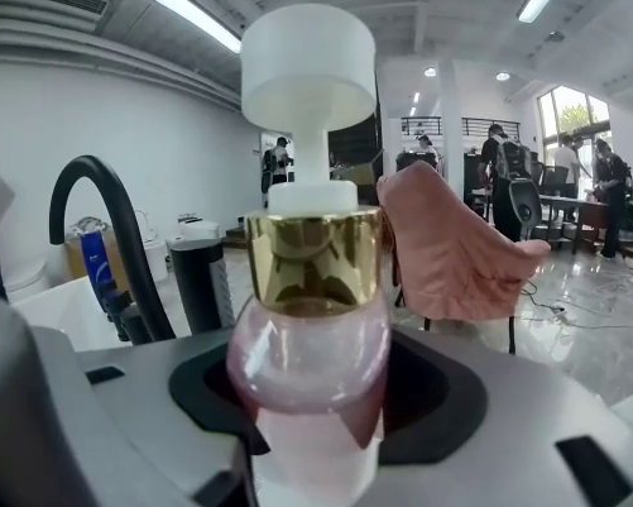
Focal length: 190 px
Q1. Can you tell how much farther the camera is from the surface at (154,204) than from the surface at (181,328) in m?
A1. Subtracting the depth of the surface at (181,328) from that of the surface at (154,204) gives 0.95 metres.

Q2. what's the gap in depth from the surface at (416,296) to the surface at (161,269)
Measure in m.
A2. Measured from the camera, the surface at (161,269) sits behind the surface at (416,296) by 1.06 metres.

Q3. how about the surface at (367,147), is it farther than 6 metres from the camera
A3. No

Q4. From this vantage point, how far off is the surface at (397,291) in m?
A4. The range from the camera to the surface at (397,291) is 1.44 metres.

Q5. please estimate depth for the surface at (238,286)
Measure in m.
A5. Looking through the camera, the surface at (238,286) is about 1.75 metres away.

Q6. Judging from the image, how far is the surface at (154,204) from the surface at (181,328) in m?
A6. The distance of the surface at (154,204) from the surface at (181,328) is about 1.97 metres.

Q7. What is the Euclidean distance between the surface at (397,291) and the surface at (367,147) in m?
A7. The real-world distance between the surface at (397,291) and the surface at (367,147) is approximately 3.03 metres.

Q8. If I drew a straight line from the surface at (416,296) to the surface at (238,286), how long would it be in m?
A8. As the crow flies, the surface at (416,296) to the surface at (238,286) is 1.54 metres.

